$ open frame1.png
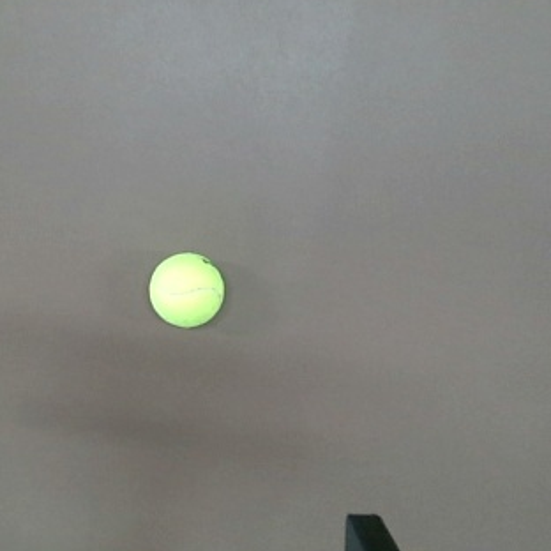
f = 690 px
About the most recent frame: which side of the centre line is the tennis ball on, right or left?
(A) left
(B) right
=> A
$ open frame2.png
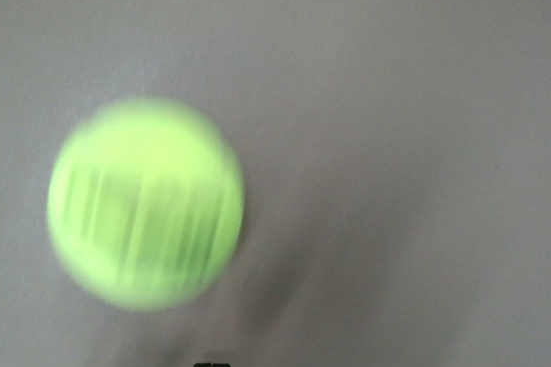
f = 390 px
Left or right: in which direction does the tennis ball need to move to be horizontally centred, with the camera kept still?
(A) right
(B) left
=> A
